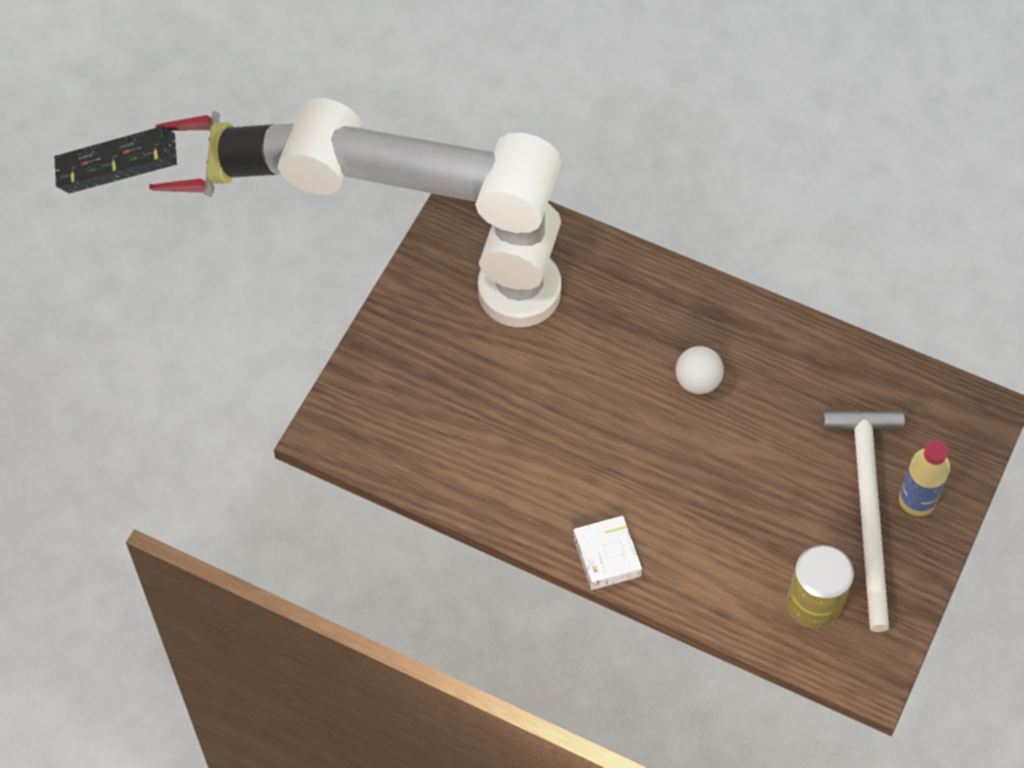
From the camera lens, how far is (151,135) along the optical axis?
118.93 inches

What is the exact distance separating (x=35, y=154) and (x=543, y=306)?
1535 mm

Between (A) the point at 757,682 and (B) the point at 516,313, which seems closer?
(B) the point at 516,313

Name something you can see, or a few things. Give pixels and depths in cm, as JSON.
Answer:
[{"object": "box", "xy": [115, 160], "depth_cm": 303.6}]

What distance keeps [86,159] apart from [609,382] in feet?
2.68

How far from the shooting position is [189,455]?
383.8 cm

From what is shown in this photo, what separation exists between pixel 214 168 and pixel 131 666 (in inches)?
41.71

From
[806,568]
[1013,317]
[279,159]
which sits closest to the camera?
[806,568]

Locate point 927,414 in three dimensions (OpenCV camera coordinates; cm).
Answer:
(58.1, 4.3, 297.8)

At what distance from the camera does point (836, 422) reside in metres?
2.94

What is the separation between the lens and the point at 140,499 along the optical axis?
12.449ft

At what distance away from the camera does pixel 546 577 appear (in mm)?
2872

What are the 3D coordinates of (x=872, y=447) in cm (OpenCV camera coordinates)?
(49.6, 8.7, 292.7)

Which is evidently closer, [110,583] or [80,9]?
[110,583]

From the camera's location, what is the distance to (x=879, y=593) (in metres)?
2.82

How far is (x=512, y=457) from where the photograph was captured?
294.2 centimetres

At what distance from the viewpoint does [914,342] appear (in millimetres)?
3959

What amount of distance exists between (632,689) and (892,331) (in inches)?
34.25
